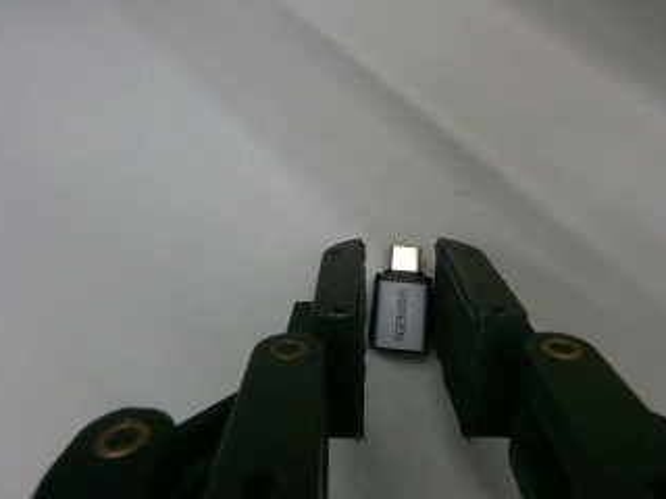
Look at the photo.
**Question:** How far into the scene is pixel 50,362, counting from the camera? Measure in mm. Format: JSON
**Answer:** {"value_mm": 119}

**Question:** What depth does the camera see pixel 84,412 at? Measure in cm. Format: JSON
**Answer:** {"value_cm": 11.4}

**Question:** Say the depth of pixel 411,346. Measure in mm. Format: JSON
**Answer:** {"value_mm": 106}

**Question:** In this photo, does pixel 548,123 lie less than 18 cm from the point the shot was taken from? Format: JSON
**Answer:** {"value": true}

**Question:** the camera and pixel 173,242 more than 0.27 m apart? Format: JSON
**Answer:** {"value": false}

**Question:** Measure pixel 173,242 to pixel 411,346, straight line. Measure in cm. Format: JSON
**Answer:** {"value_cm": 6.9}

